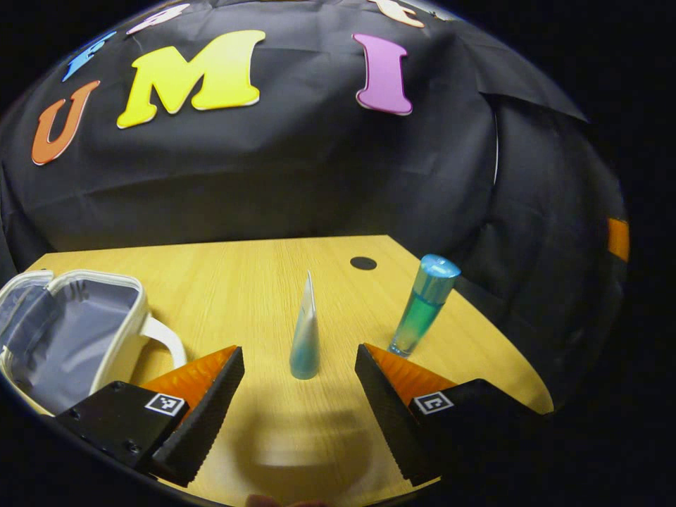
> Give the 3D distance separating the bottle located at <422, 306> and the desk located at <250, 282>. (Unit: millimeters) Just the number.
273
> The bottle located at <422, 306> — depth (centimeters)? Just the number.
19.4
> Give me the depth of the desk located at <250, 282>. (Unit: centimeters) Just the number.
35.1
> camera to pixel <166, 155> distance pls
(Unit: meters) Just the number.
0.325
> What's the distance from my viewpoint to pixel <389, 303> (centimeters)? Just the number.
34.2
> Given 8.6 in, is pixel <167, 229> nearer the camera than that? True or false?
False
